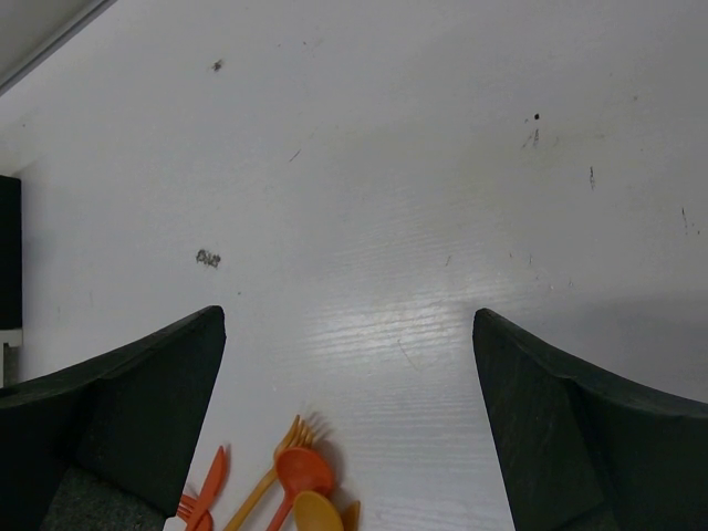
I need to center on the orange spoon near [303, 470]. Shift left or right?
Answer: Left
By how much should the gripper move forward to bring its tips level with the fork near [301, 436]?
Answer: 1.6 cm
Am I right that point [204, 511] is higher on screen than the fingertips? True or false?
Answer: False
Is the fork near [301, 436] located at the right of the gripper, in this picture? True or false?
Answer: False
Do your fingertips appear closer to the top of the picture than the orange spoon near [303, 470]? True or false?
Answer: True
